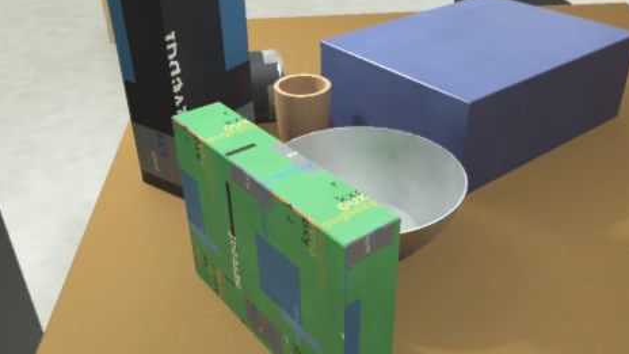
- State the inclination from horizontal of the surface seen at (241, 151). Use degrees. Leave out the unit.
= 0
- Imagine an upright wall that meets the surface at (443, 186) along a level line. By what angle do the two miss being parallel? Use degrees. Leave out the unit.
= 28
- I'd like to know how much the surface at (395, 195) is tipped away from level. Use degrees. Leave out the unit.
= 50
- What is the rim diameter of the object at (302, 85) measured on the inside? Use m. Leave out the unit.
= 0.04
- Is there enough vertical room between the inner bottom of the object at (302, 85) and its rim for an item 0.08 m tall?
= No
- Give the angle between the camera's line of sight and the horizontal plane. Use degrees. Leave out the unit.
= 32
